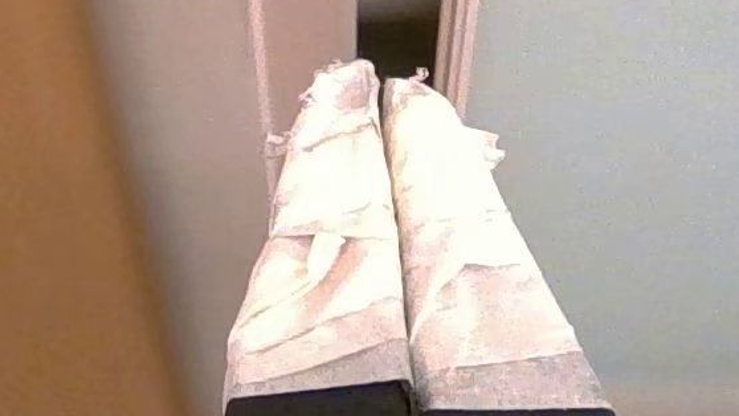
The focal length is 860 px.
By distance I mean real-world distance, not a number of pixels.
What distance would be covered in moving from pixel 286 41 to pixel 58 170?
0.158 m

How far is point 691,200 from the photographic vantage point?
2.218ft

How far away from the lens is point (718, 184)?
665 millimetres

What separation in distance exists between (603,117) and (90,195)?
35.8cm

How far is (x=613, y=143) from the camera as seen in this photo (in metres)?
0.632

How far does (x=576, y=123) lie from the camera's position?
0.619m

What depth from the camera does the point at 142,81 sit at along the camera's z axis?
20.38 inches

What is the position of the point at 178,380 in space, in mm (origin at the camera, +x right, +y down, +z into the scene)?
(-130, 115, 579)

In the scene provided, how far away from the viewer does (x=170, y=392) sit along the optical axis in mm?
570

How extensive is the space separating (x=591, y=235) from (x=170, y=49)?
371mm

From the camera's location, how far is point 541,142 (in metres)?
0.631

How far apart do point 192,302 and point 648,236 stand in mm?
364

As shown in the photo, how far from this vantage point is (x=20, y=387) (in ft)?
1.810

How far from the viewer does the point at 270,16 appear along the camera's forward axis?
492 millimetres

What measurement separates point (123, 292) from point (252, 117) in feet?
0.448

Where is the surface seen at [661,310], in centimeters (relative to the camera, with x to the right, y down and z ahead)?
(24.6, 8.6, 77.2)

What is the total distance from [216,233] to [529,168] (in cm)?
23.5

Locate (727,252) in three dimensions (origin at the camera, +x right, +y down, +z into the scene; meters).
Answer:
(0.283, 0.033, 0.721)
